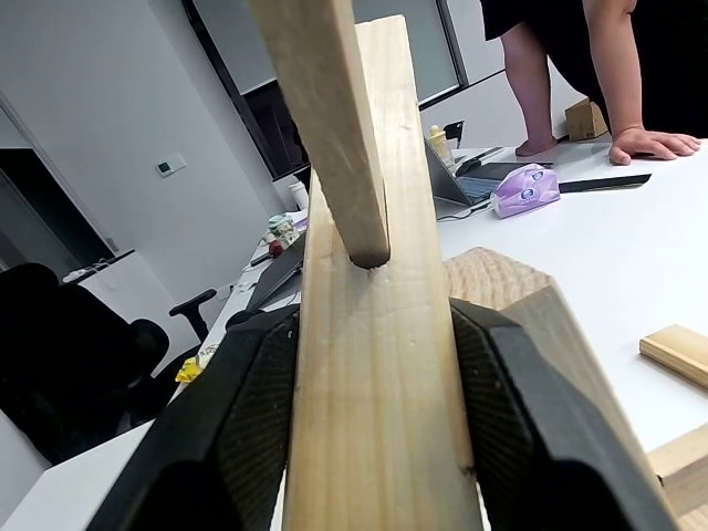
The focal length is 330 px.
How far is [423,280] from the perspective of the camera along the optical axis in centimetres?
8.8

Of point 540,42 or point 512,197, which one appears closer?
point 512,197

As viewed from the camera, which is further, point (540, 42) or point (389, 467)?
point (540, 42)

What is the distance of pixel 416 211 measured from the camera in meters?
0.098

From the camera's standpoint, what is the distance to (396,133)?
0.112 meters

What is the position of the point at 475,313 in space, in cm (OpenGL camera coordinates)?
(2.7, -0.6, -8.3)

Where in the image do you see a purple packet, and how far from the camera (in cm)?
(530, 188), 68.5 cm

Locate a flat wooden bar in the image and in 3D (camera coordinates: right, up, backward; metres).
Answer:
(376,321), at (0.003, -0.008, -0.085)

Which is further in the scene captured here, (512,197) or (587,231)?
(512,197)

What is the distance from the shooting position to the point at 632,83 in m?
0.688

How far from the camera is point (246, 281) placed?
112.3 centimetres

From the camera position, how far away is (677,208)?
1.622 ft

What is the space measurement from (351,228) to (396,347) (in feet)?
0.101

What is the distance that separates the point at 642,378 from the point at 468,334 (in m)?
0.323

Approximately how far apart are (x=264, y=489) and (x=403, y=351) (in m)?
0.041

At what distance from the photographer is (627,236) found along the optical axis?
1.602ft

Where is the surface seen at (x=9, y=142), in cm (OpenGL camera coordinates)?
(-184.9, 75.9, -170.8)

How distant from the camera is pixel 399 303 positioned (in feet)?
0.282

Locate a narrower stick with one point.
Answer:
(326,111)

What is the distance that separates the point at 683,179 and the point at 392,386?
74.1cm
